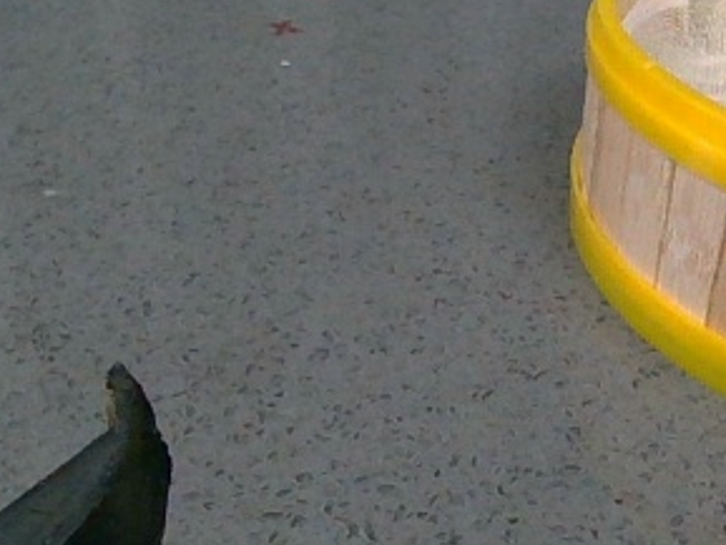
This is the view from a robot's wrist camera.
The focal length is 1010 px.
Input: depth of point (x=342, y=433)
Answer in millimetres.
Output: I'd say 224 mm.
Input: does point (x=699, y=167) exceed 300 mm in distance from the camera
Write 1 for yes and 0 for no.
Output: 0
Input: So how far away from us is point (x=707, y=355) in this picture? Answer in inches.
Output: 9.0 in, roughly.
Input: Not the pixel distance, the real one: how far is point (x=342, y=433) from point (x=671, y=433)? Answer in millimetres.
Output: Just about 74 mm.
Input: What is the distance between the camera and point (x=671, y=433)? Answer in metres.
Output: It's about 0.220 m away.
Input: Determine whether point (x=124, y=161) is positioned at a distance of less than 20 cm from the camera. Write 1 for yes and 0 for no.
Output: 0
